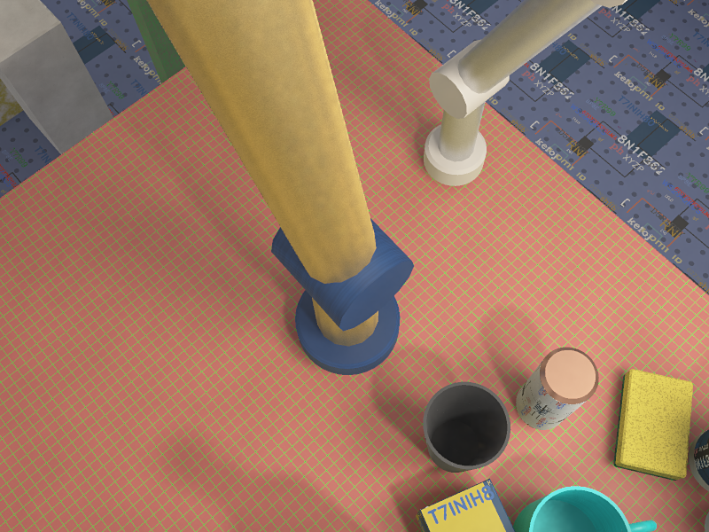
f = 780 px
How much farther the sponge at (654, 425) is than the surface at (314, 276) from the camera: 14.7 cm.
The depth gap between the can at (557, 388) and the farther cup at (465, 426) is 11.8 cm.
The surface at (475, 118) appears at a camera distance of 82.0 cm.
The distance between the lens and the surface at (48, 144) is 195.3 cm.
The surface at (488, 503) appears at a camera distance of 71.8 cm.
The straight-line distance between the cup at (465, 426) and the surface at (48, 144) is 152.1 cm.
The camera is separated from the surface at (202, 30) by 30.4 cm.
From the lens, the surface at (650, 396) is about 79.8 cm away.
